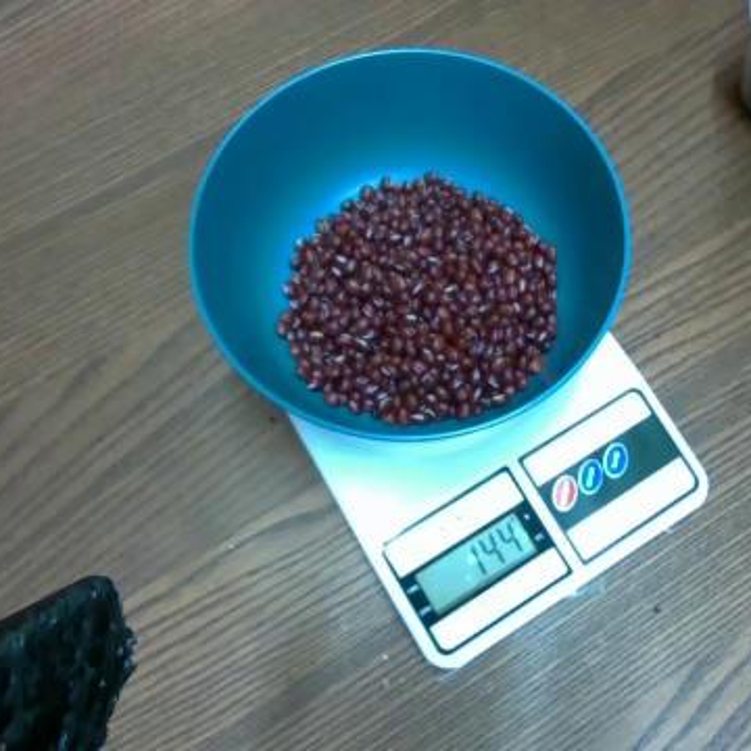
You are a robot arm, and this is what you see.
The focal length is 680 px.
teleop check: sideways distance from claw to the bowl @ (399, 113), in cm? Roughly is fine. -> Maybe 3 centimetres to the left.
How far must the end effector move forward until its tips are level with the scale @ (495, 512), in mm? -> Around 179 millimetres forward.
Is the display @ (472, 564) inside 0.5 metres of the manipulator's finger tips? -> yes
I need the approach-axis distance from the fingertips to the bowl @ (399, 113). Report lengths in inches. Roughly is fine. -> Around 10 inches to go.
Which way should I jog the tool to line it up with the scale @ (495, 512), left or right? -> That's right.
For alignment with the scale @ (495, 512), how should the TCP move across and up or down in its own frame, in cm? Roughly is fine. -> The alignment correction needed for the scale @ (495, 512) in the gripper's frame is 2 centimetres to the right and 12 centimetres down.
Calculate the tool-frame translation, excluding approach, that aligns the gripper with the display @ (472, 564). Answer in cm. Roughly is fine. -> It's 1 centimetre to the right and 14 centimetres down.
